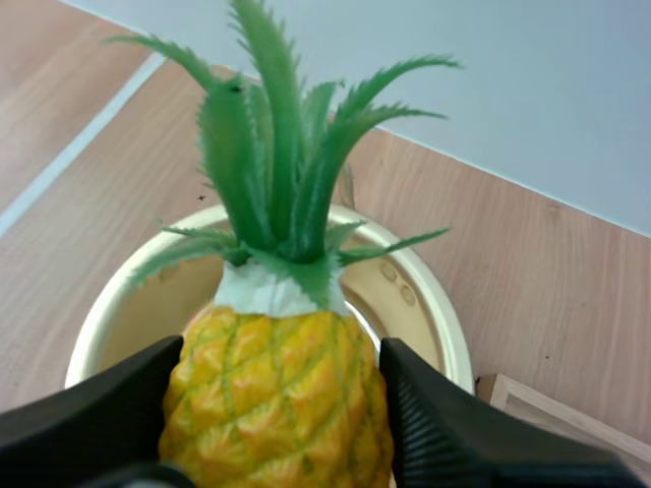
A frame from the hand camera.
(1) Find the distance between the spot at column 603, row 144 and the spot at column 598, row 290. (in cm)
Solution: About 9.6cm apart.
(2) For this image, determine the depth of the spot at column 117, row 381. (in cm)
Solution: 8.4cm.
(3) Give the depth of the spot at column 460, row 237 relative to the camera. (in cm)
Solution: The depth is 27.5cm.
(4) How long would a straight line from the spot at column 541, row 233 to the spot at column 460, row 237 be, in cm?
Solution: About 6.0cm apart.
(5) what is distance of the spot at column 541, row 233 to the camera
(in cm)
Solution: 27.9cm from the camera.
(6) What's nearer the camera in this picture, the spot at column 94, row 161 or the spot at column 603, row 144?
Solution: The spot at column 603, row 144 is closer to the camera.
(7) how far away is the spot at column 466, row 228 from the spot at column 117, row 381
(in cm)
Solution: I'd say 24.4cm.
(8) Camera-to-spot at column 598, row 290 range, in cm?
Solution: Somewhere near 26.3cm.
